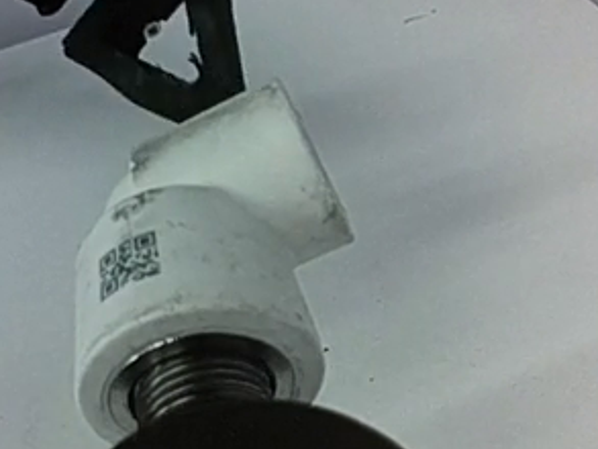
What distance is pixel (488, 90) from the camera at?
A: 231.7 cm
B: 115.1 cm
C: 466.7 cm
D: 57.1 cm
D: 57.1 cm
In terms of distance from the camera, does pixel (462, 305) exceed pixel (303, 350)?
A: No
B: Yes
B: Yes
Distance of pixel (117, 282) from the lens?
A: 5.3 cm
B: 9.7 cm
B: 9.7 cm
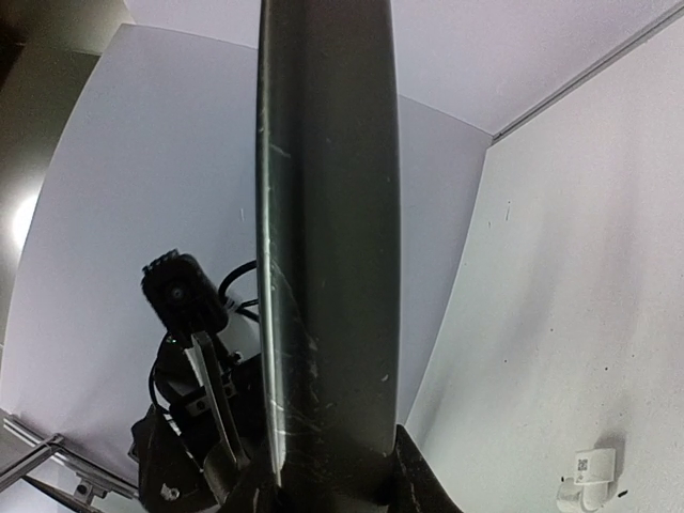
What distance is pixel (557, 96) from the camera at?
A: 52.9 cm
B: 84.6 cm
A: 52.9 cm
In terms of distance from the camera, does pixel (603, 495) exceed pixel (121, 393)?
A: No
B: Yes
A: No
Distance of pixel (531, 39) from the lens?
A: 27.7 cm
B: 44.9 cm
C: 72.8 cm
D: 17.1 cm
B: 44.9 cm
